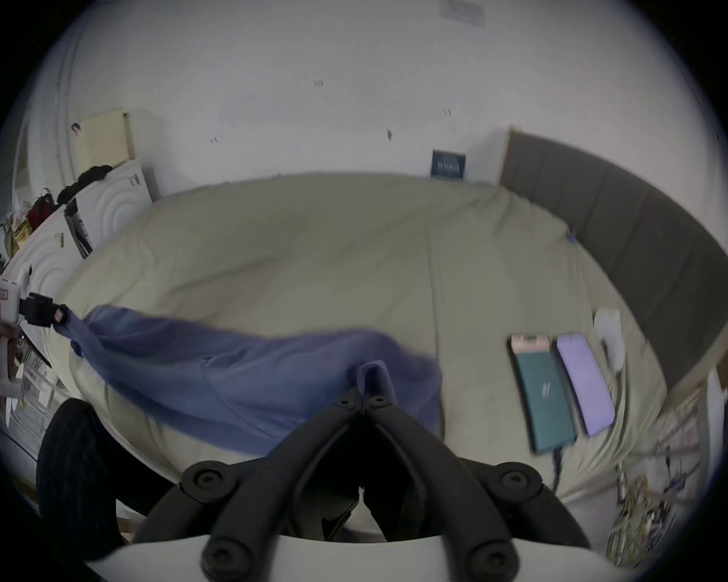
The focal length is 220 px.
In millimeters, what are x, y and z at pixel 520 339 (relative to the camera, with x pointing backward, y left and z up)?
(-262, -222, -67)

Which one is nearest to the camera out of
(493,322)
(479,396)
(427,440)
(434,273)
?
(427,440)

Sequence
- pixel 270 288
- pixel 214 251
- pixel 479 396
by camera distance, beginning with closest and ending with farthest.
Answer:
pixel 479 396 → pixel 270 288 → pixel 214 251

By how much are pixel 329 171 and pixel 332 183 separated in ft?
1.153

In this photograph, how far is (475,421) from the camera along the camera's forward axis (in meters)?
0.193

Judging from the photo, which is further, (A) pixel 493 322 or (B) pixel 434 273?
(B) pixel 434 273

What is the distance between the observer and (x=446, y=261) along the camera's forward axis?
1.284 feet

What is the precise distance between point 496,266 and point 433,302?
178mm

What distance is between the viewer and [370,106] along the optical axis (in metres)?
0.825

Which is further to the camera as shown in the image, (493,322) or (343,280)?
(343,280)

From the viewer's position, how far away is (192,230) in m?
0.515

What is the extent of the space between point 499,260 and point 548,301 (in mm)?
129

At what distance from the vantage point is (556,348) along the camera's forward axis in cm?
24.6

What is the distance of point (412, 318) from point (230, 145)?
1332 mm

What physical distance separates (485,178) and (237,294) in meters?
1.251

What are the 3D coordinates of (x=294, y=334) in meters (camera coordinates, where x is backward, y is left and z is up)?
(-0.272, 0.088, -0.056)

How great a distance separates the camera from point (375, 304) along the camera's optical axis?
31.3 cm

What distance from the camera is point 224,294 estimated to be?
12.67 inches

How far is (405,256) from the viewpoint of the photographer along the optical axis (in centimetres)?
39.9

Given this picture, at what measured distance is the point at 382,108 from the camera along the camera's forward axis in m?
0.828

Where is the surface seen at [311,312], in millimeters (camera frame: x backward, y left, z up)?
(-301, 72, -29)

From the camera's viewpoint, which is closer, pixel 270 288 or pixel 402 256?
pixel 270 288

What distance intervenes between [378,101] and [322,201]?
688 mm
